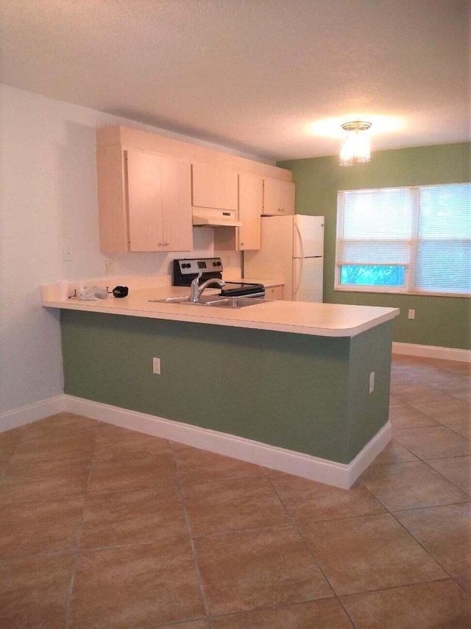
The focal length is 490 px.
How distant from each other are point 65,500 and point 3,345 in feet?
4.35

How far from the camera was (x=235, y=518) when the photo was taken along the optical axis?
7.57ft

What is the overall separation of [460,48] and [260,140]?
2430mm

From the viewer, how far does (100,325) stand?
11.5ft

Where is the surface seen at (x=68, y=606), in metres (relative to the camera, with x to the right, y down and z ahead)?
(-0.60, 1.05, 1.75)

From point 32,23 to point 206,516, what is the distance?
8.09 feet

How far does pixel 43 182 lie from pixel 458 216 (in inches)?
162

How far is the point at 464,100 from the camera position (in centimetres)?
347

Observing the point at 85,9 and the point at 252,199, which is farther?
the point at 252,199

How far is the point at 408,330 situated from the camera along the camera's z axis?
554 centimetres

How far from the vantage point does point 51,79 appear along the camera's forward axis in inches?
120

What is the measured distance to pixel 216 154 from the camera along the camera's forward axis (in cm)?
461

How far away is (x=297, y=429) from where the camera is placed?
271cm

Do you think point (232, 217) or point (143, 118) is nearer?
point (143, 118)

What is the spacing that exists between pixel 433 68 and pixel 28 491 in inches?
129

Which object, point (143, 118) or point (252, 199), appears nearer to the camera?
point (143, 118)

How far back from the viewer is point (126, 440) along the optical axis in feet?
10.6

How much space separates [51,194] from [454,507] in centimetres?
320

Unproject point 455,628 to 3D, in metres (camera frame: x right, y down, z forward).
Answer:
(0.73, 1.05, 1.62)

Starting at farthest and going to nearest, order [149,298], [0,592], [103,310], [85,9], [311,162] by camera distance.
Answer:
[311,162], [149,298], [103,310], [85,9], [0,592]

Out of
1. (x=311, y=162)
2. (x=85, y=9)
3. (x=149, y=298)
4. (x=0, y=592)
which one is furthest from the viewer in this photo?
(x=311, y=162)

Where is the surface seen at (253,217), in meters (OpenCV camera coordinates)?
(0.19, -1.04, 5.23)

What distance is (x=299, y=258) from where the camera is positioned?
533 cm
